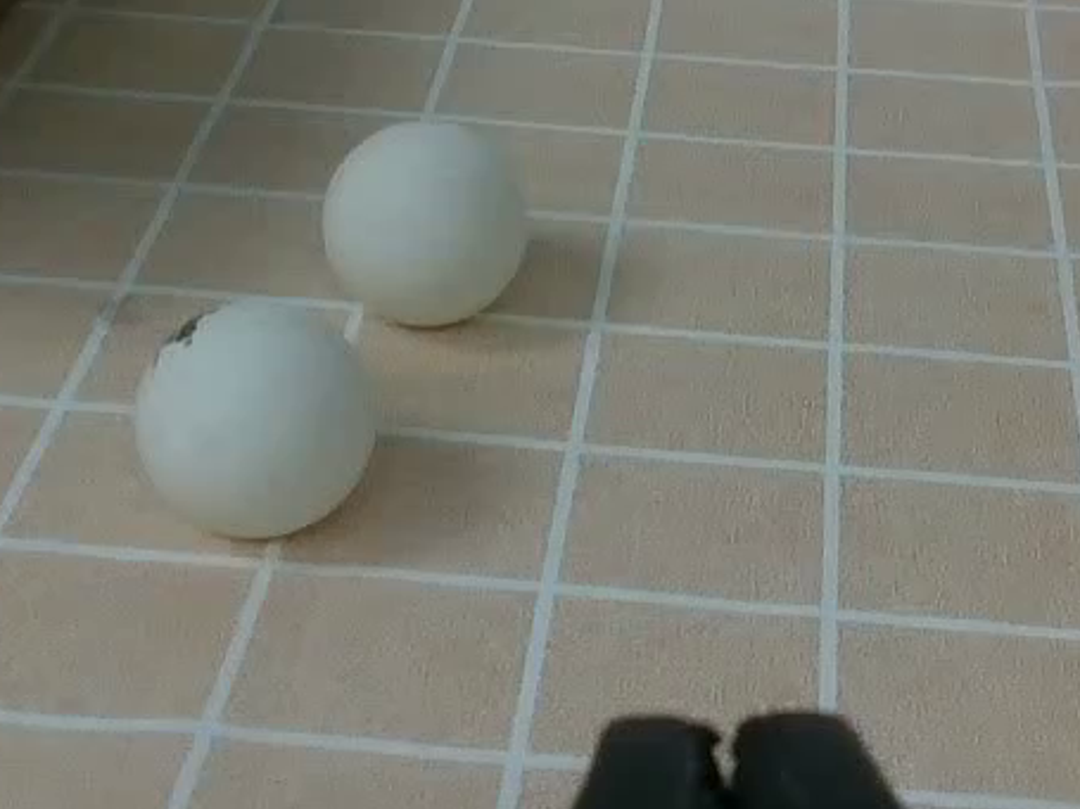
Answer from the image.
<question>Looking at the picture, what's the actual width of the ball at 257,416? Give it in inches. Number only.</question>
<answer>1.5</answer>
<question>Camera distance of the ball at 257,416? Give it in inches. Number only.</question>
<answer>13.8</answer>
